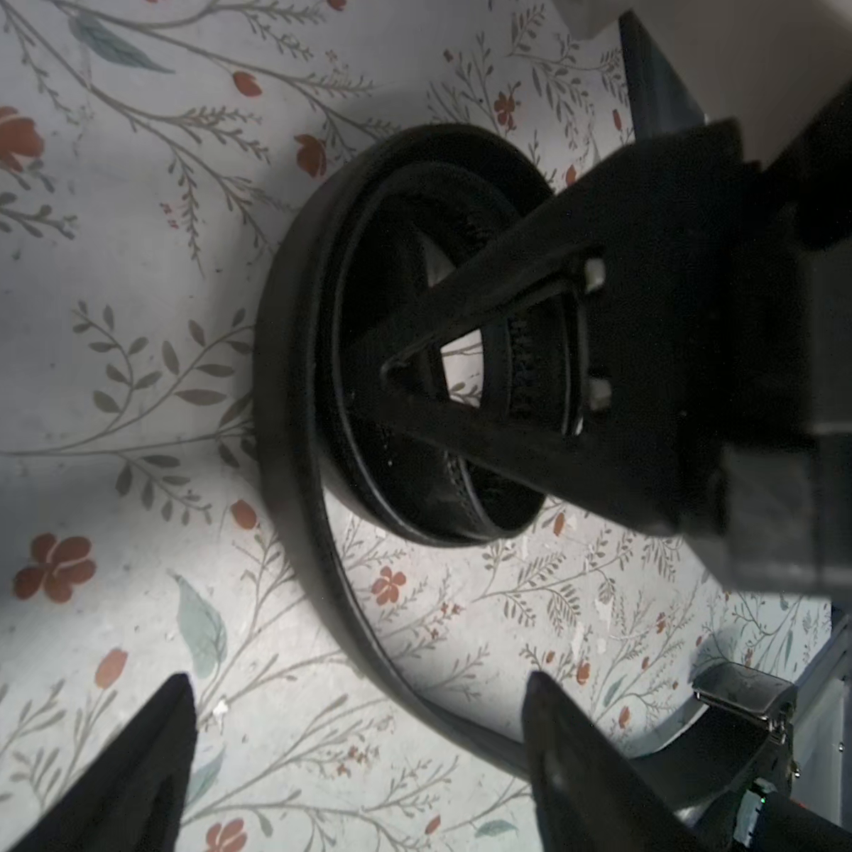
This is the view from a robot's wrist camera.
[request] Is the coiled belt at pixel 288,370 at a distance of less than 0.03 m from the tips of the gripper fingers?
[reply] no
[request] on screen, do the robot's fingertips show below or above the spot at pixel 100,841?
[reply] above
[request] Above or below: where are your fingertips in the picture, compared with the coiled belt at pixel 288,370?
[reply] below
